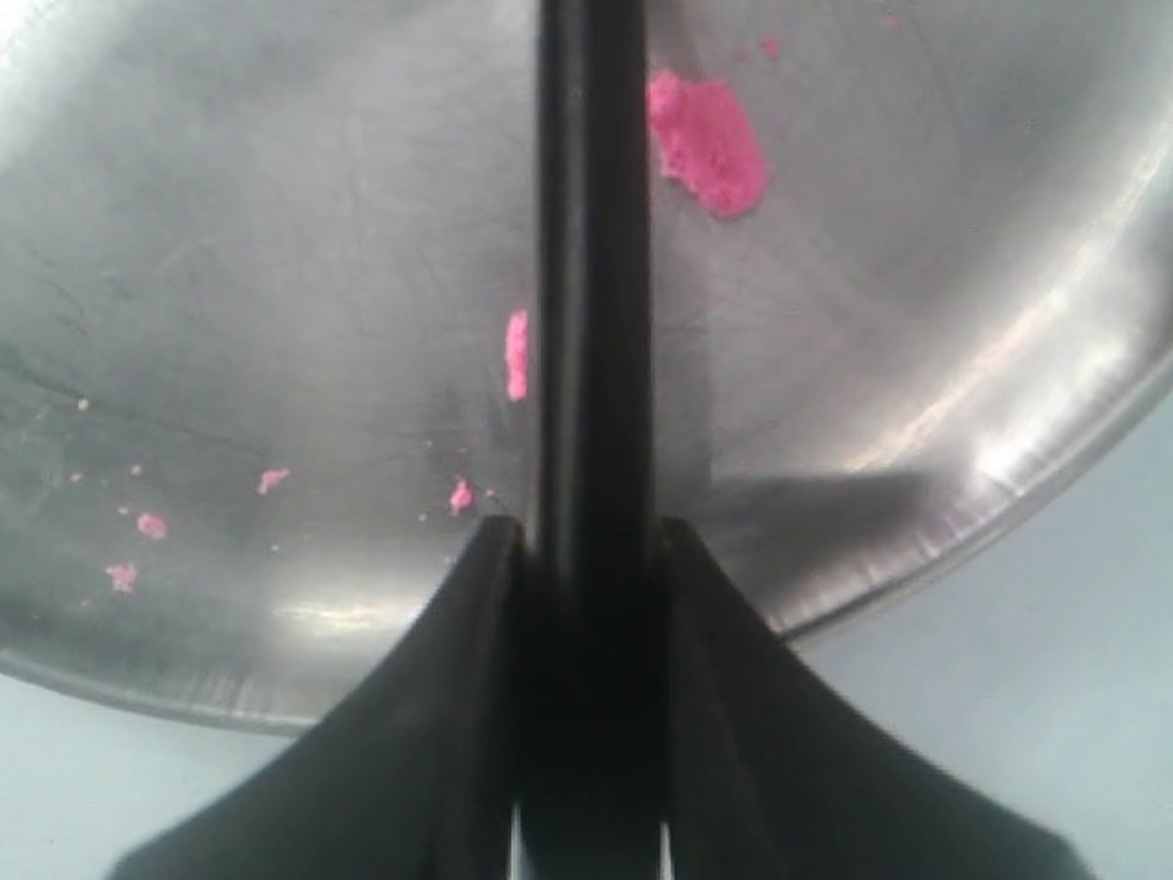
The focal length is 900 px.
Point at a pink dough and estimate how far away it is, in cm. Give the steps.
Pixel: (699, 120)
Endpoints: (675, 74), (733, 215)
Size in the image = sqrt((733 - 675)^2 + (215 - 74)^2) = 152 px
Physical size ≈ 2.1 cm
Depth = focal length * physical size / size in the image = 900 * 2.1 / 152 = 12.4 cm
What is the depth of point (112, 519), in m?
0.141
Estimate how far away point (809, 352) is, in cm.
13.6
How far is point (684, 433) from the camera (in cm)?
13.9
